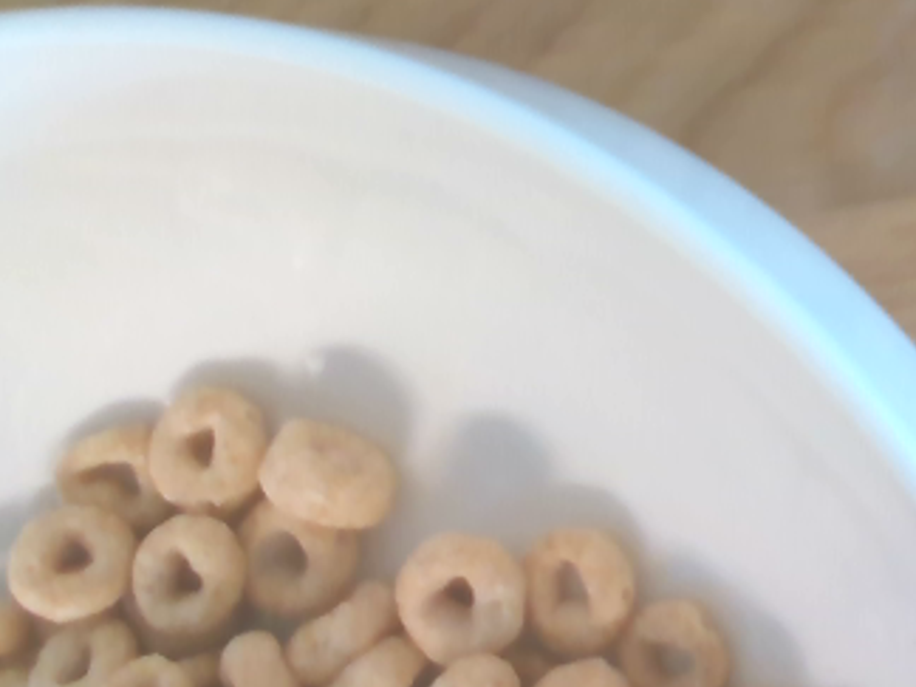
The z-distance from the camera to the cereal seen at [459, 589] is 18 cm.
